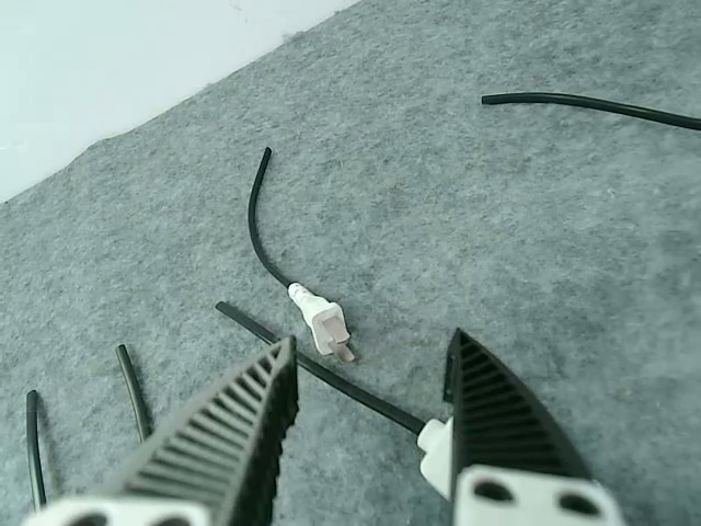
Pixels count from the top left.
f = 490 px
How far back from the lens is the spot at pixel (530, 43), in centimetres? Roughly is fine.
29 centimetres
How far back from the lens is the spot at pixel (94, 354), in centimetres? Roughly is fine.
27 centimetres
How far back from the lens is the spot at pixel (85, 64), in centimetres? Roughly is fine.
37 centimetres
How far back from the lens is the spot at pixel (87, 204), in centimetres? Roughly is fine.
37 centimetres
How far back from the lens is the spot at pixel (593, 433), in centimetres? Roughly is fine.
17 centimetres
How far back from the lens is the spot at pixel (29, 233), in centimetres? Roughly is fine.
37 centimetres
